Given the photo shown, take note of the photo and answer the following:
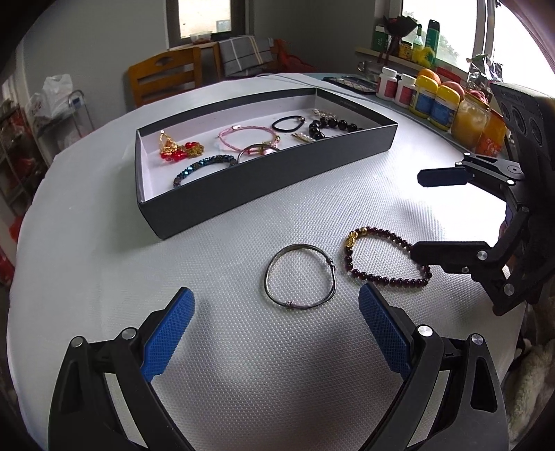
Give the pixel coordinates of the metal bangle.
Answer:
[300,276]

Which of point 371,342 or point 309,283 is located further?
point 309,283

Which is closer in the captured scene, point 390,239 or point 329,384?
point 329,384

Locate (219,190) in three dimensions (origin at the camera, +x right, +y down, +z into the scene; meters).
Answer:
(-0.042, -0.028, 0.149)

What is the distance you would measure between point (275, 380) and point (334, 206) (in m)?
0.138

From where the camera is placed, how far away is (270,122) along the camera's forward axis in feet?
0.916

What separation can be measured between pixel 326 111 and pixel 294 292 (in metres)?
0.309

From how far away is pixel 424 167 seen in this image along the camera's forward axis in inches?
9.14

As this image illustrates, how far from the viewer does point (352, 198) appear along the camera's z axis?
0.183 metres

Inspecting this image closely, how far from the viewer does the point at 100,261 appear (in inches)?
5.34

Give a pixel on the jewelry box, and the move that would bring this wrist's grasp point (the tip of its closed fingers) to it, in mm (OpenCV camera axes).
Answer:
(264, 173), offset (-10, -78, 32)

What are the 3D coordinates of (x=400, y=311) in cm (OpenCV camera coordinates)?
(5.5, 3.7, 7.9)

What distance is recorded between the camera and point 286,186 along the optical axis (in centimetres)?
19.1

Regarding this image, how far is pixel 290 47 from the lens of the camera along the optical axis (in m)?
0.988

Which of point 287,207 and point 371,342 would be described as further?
point 287,207

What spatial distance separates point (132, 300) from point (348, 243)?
0.520 ft

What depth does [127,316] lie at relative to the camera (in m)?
0.111

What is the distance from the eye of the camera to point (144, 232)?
0.156 metres

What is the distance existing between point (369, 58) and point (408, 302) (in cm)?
116.5
